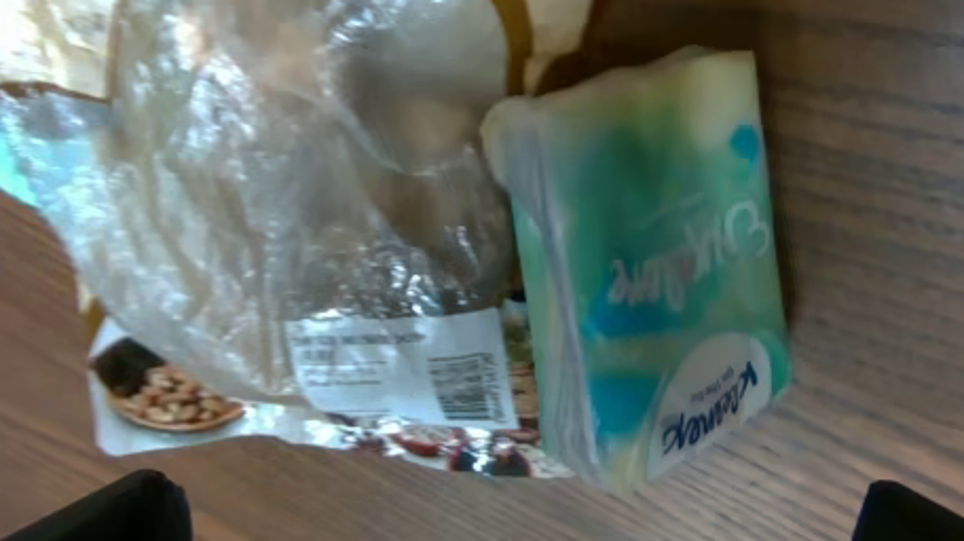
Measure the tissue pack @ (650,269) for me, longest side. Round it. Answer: 8 centimetres, roughly.
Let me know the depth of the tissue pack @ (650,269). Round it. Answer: Roughly 12 centimetres from the viewpoint.
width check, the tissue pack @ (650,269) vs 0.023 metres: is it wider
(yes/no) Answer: yes
